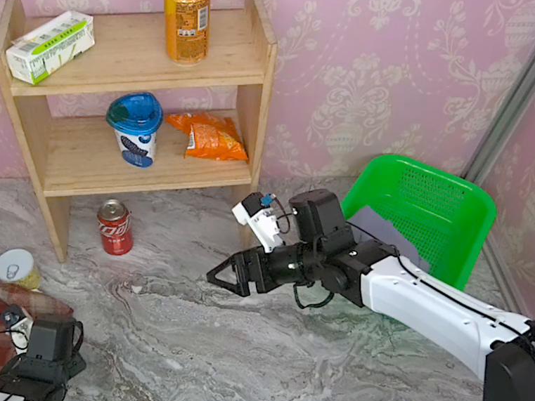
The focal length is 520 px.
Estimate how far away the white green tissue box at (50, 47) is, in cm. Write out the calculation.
Real size ≈ 15.3 cm
Opposite edges: (7, 73), (93, 21)
Apparent size = sqrt((93 - 7)^2 + (73 - 21)^2) = 100 px
Depth = focal length * real size / apparent size = 520 * 15.3 / 100 = 79.6 cm
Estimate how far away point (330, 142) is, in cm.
117.8
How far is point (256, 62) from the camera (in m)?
0.795
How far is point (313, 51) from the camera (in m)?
0.999
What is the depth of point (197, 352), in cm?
95.8
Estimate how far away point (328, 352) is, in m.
0.958
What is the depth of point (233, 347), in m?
0.963
